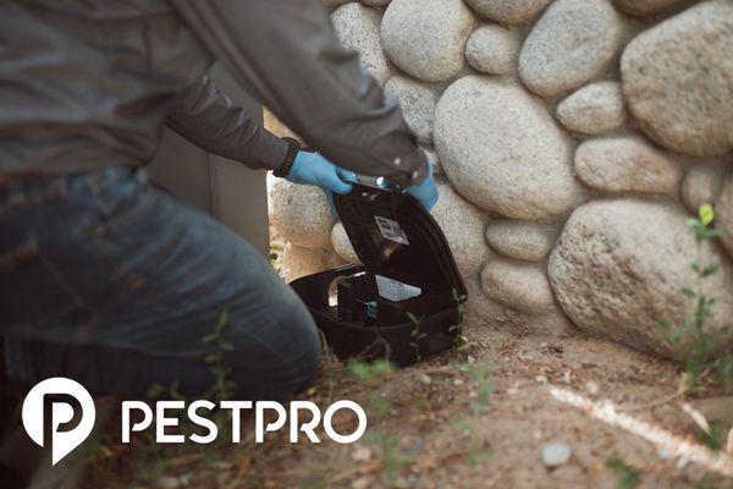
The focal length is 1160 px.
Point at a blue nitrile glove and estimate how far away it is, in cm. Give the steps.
Location: (320, 172)
Opposite edges: (293, 164), (352, 186)
Size in pixels = sqrt((352 - 293)^2 + (186 - 164)^2) = 63 px
Physical size: about 11.7 cm
Depth = focal length * physical size / size in pixels = 1160 * 11.7 / 63 = 215.4 cm
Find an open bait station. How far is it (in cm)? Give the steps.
Location: (387, 283)
Opposite edges: (384, 188), (392, 361)
Size in pixels = sqrt((392 - 384)^2 + (361 - 188)^2) = 173 px
Physical size: about 32.1 cm
Depth = focal length * physical size / size in pixels = 1160 * 32.1 / 173 = 215.2 cm
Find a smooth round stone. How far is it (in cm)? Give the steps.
Location: (503, 149)
Opposite edges: (446, 89), (563, 212)
Size in pixels = sqrt((563 - 446)^2 + (212 - 89)^2) = 170 px
Physical size: about 30.7 cm
Depth = focal length * physical size / size in pixels = 1160 * 30.7 / 170 = 209.5 cm
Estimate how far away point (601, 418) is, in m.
1.843
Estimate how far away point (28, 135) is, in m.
1.628
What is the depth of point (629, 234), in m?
1.980
